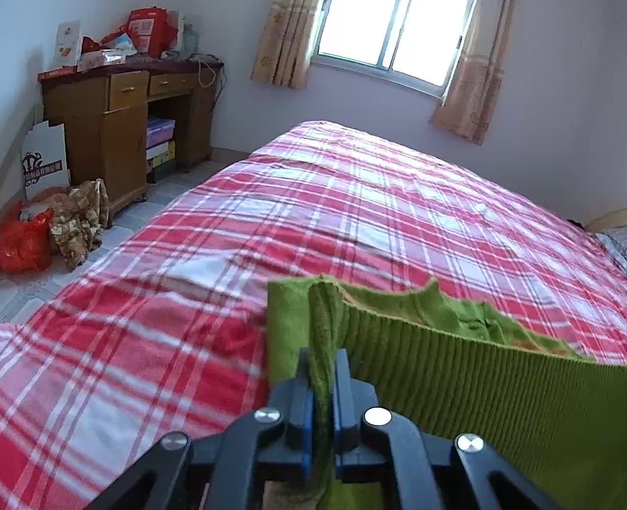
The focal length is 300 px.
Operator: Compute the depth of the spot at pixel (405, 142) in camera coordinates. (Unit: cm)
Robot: 189 cm
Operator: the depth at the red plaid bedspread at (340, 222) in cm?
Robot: 40 cm
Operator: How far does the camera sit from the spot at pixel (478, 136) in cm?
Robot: 168 cm
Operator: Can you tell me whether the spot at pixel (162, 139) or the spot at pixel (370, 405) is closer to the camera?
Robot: the spot at pixel (370, 405)
